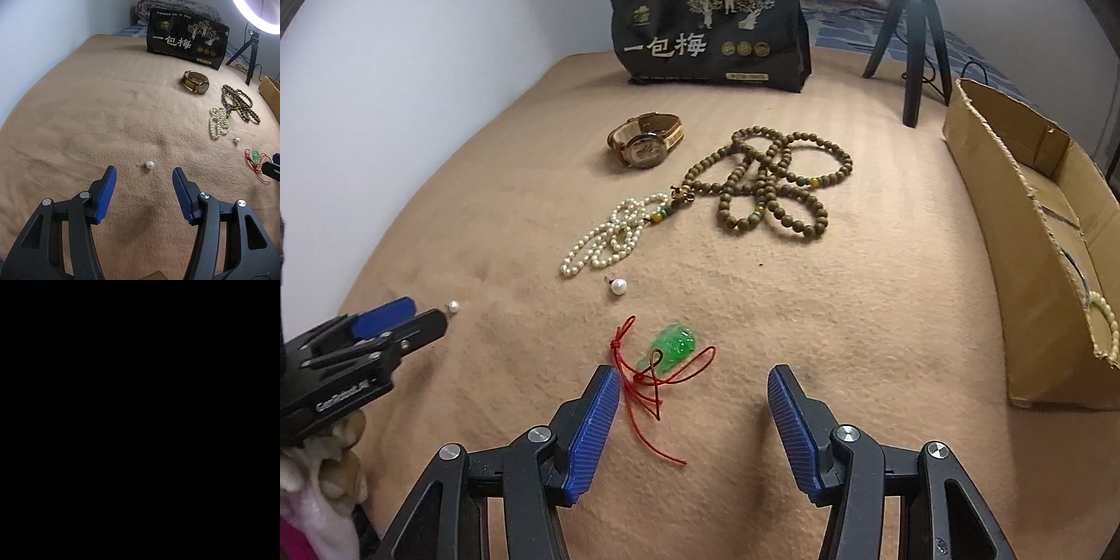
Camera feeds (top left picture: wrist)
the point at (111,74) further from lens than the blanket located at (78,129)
yes

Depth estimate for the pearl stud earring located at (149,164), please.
roughly 140 mm

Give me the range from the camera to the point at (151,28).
roughly 273 mm

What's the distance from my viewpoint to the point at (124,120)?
roughly 176 mm

